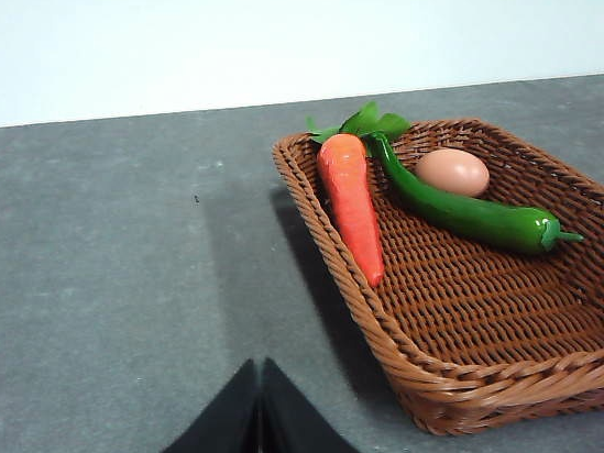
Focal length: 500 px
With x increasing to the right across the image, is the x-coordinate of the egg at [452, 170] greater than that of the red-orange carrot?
Yes

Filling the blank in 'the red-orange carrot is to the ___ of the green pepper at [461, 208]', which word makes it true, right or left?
Left

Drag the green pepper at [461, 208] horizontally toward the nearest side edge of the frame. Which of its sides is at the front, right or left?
Right

